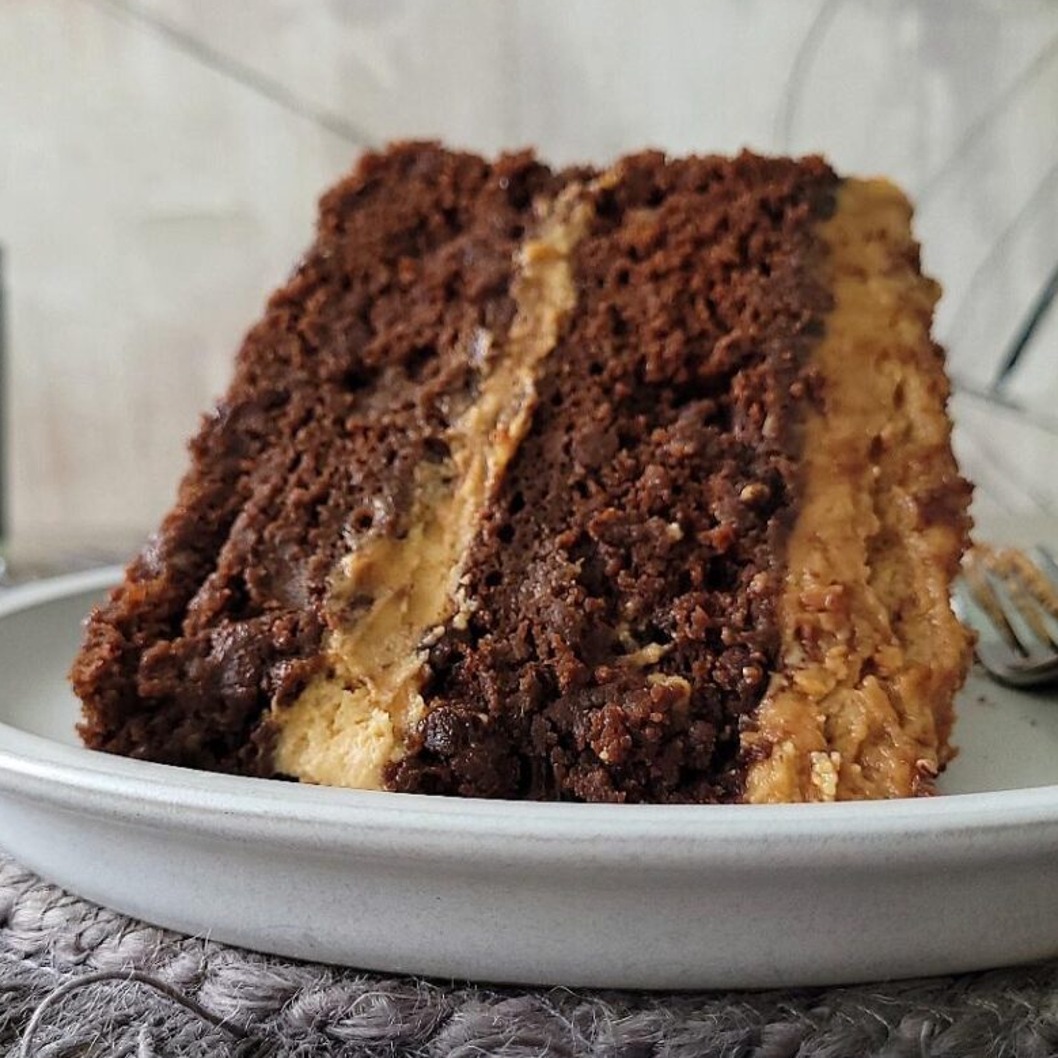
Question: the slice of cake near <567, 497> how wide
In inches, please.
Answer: Best guess: 3.2 in.

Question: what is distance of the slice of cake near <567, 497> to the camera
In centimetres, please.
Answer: It's about 27.4 cm away.

